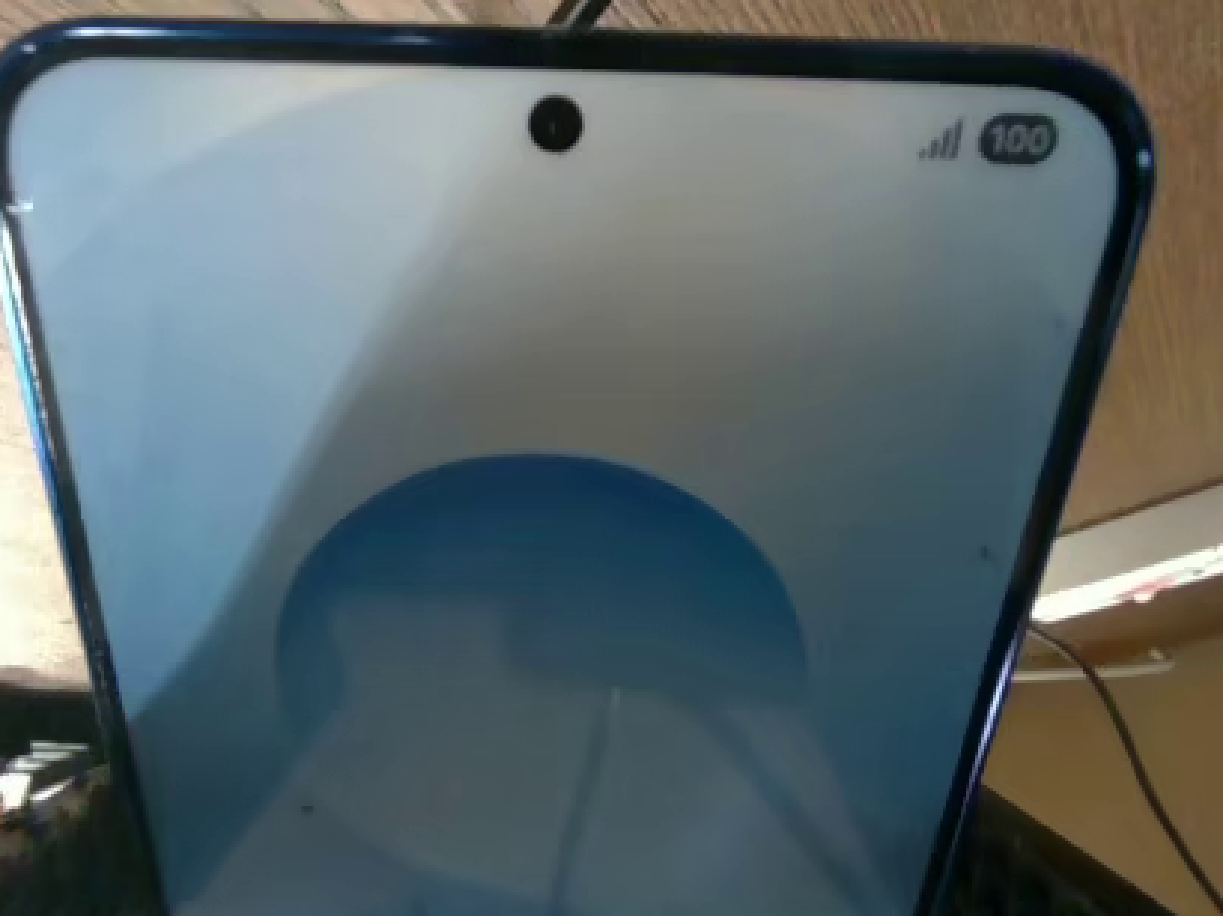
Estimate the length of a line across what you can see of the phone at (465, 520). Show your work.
True size ≈ 7.4 cm
Edges: (58, 520), (1057, 520)
Size in pixels = 1057 - 58 = 999 px
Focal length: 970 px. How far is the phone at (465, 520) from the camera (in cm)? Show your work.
Depth = focal length * true size / size in pixels = 970 * 7.4 / 999 = 7.2 cm
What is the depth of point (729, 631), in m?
0.07
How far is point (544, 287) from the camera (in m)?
0.06
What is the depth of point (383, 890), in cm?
8.7
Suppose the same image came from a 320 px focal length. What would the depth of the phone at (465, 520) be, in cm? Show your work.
Depth = focal length * true size / size in pixels = 320 * 7.4 / 999 = 2.4 cm
